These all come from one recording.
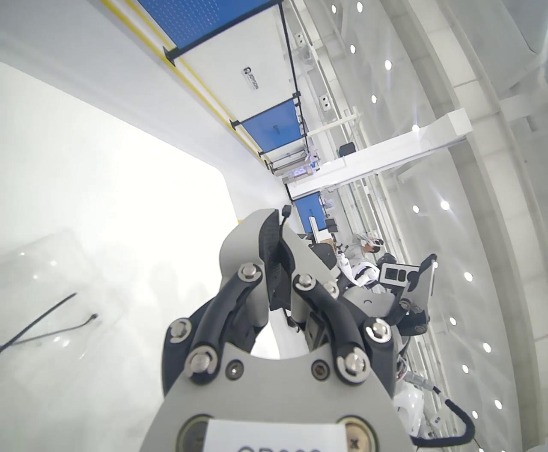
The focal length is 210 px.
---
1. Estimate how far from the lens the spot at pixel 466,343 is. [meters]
4.29m
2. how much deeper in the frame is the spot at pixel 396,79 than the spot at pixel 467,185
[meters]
0.53m
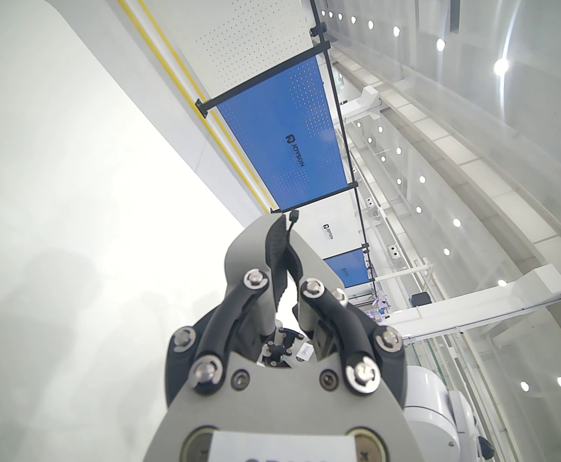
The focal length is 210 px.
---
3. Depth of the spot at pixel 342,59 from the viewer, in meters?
6.48m
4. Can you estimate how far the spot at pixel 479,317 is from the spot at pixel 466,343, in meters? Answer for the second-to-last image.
0.93m
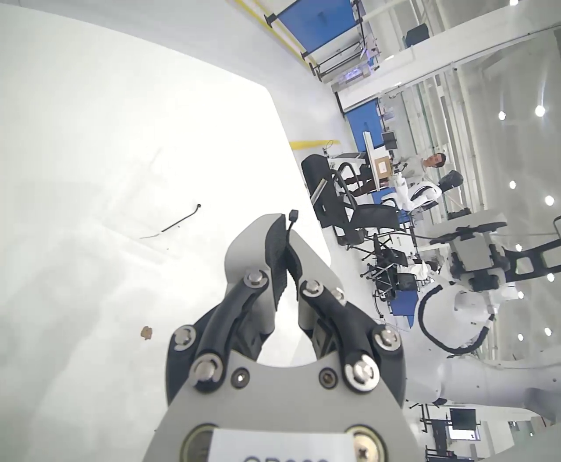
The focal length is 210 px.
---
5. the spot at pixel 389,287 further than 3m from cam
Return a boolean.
true
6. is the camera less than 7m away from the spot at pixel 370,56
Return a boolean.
true
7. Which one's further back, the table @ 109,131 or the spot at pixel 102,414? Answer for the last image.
the table @ 109,131
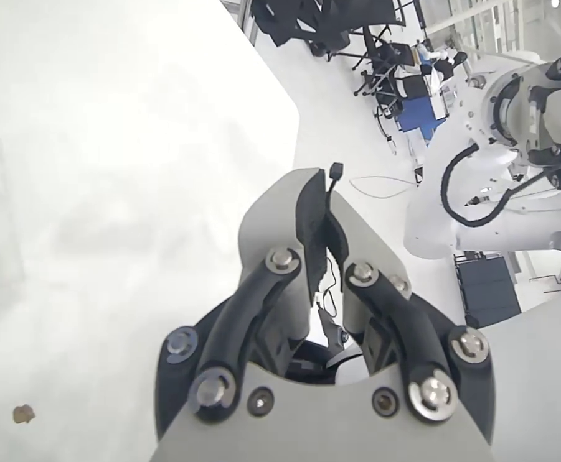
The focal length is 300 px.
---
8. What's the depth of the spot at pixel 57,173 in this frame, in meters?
0.26m
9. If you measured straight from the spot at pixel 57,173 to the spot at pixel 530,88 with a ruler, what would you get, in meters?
0.36m
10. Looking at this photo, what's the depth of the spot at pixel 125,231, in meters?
0.30m
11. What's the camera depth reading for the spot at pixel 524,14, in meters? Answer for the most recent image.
3.85m
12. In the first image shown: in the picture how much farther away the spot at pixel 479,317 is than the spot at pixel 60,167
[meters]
3.65m
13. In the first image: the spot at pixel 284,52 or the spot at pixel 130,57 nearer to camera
the spot at pixel 130,57
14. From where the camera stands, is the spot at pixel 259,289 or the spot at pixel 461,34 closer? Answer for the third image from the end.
the spot at pixel 259,289
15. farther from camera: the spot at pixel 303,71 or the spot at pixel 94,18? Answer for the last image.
the spot at pixel 303,71
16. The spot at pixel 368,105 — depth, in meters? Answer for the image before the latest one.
4.78m
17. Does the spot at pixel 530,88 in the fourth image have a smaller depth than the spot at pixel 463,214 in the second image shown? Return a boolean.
true
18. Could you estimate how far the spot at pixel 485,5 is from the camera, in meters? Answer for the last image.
3.92m
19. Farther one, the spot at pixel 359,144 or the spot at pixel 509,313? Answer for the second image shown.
the spot at pixel 359,144
